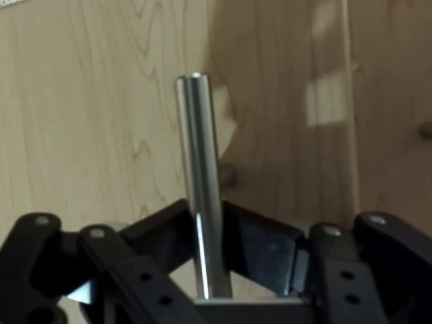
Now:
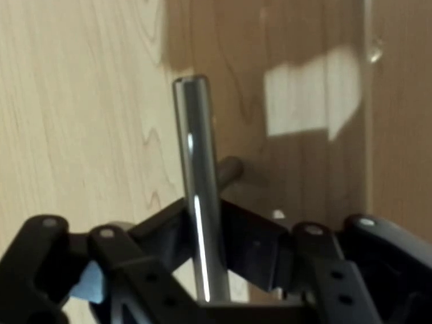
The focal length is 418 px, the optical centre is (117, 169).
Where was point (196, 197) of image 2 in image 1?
moved
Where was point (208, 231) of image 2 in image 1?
moved
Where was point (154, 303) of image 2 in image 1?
on the gripper
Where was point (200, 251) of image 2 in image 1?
moved
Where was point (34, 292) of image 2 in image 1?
on the gripper
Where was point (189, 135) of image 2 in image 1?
moved
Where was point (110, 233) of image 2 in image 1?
on the gripper
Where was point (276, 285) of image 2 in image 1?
on the gripper
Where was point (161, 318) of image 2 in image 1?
on the gripper
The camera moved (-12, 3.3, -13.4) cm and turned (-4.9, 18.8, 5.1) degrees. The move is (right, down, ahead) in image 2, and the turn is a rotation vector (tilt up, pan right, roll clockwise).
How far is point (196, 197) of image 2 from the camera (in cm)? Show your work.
In image 1: it moved, so can't triangulate
Depth: about 14.3 cm
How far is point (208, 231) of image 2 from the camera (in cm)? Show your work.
In image 1: it moved, so can't triangulate
Depth: about 14.5 cm
